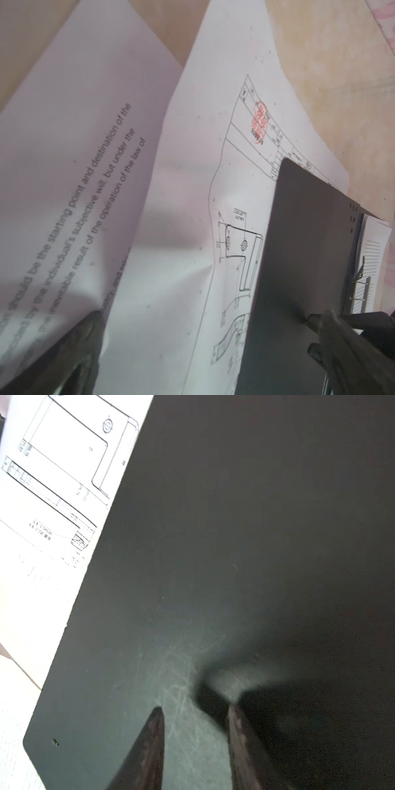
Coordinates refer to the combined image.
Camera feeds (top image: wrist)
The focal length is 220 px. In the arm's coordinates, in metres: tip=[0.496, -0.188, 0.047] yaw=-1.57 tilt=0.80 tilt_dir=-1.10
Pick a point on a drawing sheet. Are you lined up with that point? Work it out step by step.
Drawing sheet: at (209, 171)
Where the gripper would land, going straight down: (164, 291)
Error right in the image ~ 0.031 m
Error up in the image ~ 0.060 m
Image right, in the arm's axes = (cos(yaw), sin(yaw)) = (cos(-1.57), sin(-1.57)) = (0.001, -1.000)
Image up, in the arm's axes = (-sin(yaw), cos(yaw)) = (1.000, 0.001)
Move = error right * image right + error up * image up = 0.031 * (0.001, -1.000) + 0.060 * (1.000, 0.001) = (0.060, -0.031) m
New position = tip + move = (0.496, -0.188) + (0.060, -0.031) = (0.556, -0.219) m
Length of the move = sqrt(0.060**2 + (-0.031)**2) = 0.068 m
Lined up (within 0.02 m)? 0.068 >= 0.02, so no
